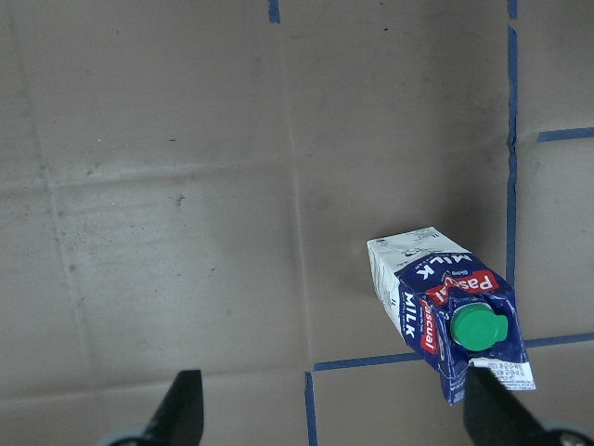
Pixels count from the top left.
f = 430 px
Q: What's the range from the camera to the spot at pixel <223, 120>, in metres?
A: Roughly 0.437m.
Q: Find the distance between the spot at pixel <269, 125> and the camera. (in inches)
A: Maybe 17.3in.
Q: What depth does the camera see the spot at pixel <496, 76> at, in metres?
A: Around 0.440m.
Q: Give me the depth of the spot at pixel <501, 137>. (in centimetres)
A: That's 45.3cm.
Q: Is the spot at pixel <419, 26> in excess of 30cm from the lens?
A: Yes.
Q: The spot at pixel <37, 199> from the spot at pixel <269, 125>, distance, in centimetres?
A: Roughly 25.2cm.
